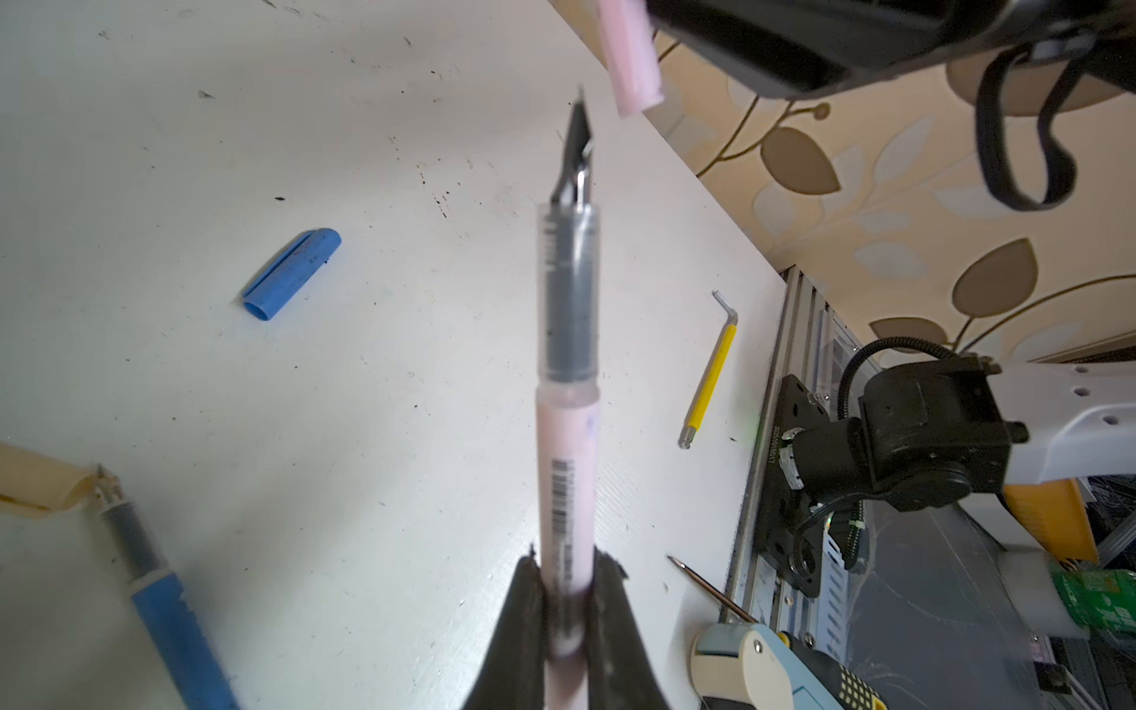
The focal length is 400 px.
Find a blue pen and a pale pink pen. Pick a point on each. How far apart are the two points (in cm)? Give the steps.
Blue pen: at (155, 585), depth ~ 13.9 cm
Pale pink pen: at (570, 235), depth ~ 5.8 cm
Difference in the image plane ~ 17.2 cm
Depth difference = 13.9 - 5.8 = 8.1 cm
Total distance = sqrt(difference in the image plane**2 + depth difference**2) = sqrt(17.2**2 + 8.1**2) = 19.0 cm
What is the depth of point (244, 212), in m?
0.208
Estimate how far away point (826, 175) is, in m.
0.499
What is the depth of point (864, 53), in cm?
8.9
